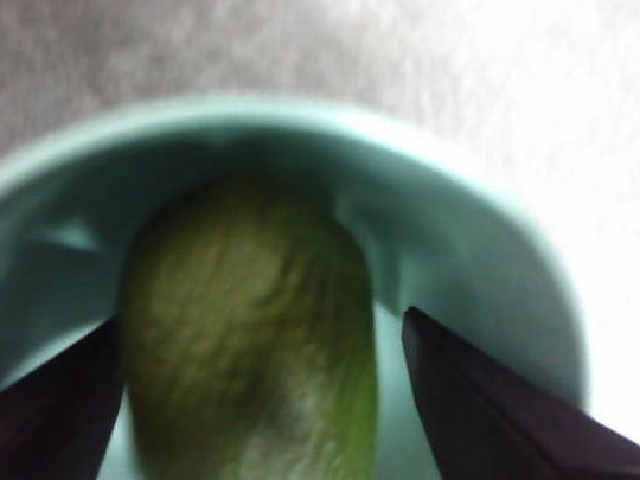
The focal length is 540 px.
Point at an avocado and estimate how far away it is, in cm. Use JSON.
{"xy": [249, 326], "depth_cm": 8.7}
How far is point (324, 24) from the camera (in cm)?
12.6
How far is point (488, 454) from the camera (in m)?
0.084
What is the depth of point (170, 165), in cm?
11.6
